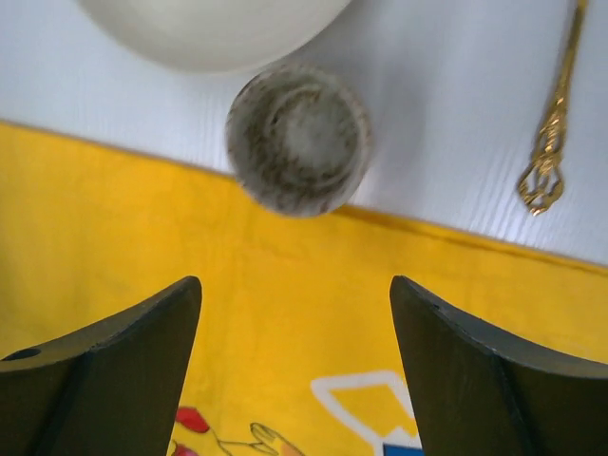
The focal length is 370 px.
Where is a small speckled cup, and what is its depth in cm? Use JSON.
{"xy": [298, 130], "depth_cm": 20.9}
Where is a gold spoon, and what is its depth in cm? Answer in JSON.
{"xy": [543, 171], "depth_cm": 18.1}
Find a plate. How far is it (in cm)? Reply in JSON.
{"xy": [197, 35], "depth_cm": 20.7}
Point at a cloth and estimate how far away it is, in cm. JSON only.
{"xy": [296, 372], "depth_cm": 27.0}
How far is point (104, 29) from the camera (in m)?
0.212
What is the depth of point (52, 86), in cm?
24.8
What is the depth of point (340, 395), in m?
0.265
